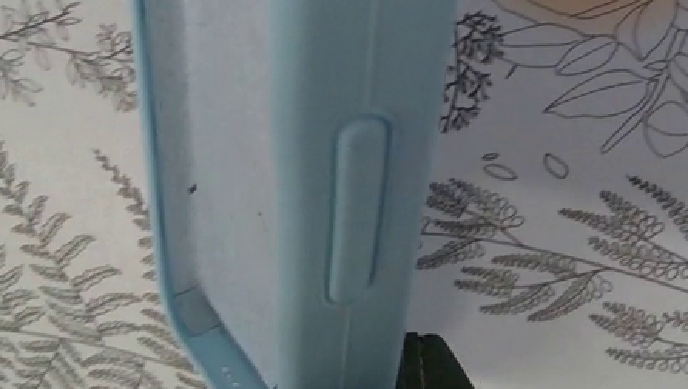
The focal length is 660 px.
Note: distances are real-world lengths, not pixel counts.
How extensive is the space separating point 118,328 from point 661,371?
0.397ft

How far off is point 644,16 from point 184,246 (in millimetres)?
105

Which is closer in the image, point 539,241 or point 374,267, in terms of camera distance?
point 374,267

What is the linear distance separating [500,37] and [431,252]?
4.5 centimetres

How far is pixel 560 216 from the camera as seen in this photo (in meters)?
0.125

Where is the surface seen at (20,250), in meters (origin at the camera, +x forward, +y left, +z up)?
(0.165, 0.079, -0.013)

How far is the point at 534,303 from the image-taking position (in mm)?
132

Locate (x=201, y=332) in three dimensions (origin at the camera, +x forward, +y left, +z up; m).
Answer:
(0.158, 0.033, -0.032)

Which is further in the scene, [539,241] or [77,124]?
[77,124]

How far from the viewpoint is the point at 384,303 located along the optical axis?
0.065 meters

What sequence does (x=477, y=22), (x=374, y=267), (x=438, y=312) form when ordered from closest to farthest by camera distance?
(x=374, y=267)
(x=477, y=22)
(x=438, y=312)

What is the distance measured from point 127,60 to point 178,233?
4.0 centimetres

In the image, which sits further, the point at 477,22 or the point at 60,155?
the point at 60,155

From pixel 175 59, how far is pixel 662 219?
100mm

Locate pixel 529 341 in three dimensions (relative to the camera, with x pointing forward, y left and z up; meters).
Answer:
(0.135, -0.037, -0.029)

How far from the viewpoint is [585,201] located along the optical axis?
122mm

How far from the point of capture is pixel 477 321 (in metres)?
0.137

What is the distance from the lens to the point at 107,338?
0.166 meters

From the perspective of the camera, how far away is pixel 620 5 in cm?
11.0

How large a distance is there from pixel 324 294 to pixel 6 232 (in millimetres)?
129

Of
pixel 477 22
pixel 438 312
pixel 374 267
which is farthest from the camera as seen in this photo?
pixel 438 312

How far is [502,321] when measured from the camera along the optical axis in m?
0.135

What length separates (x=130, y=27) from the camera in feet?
0.447
